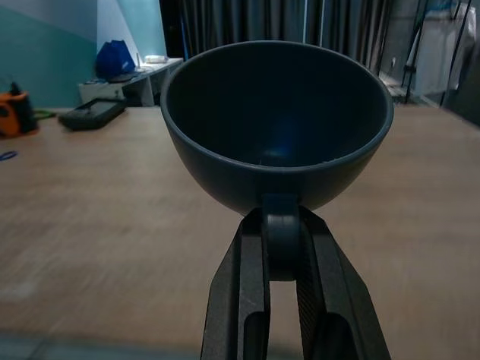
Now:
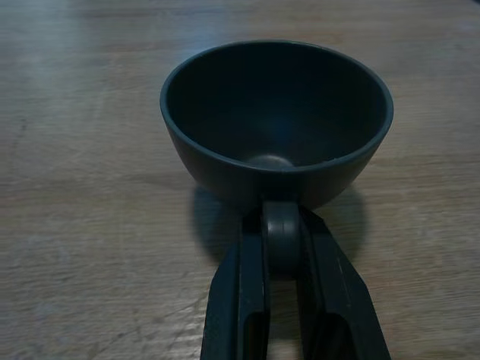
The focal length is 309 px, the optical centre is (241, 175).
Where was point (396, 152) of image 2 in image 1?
[410, 184]
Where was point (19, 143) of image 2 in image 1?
hidden
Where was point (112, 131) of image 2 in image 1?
hidden
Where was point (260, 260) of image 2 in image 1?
on the gripper
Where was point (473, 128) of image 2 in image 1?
[456, 177]
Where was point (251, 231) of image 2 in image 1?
on the gripper
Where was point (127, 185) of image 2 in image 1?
hidden
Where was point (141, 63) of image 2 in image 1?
hidden
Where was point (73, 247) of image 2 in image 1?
hidden
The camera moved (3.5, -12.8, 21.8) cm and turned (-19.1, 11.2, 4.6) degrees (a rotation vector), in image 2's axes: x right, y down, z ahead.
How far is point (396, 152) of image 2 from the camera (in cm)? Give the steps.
In image 1: (410, 184)
Lens distortion: small
Corrected for the turn = (410, 184) rotated by (19.1, -11.2, -4.6) degrees = (340, 70)
Parallax in y = 70 − 152 = -82 px
Pixels from centre = 70 − 175 = -105 px
Depth = (focal length × move down − pixels from centre × move ahead) ÷ parallax = (309 × (-12.8) − (-105) × 21.8) ÷ (-82) = (-3955.2 − (-2289)) ÷ (-82) = -1666.2 ÷ (-82) = 20.3 cm
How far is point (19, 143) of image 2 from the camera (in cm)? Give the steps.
In image 1: hidden, so can't triangulate
Depth ≈ 20.3 cm
